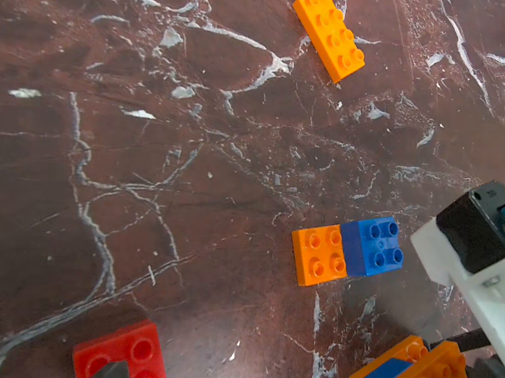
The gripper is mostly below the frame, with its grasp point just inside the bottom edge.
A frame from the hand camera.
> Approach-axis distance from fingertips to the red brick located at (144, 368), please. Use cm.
3.6 centimetres
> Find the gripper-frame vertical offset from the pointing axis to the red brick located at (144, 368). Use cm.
4.7 centimetres down
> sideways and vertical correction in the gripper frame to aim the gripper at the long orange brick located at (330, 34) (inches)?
1.0 inches to the right and 2.3 inches up
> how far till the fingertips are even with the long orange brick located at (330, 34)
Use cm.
22.0 centimetres
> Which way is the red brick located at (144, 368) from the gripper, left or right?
left
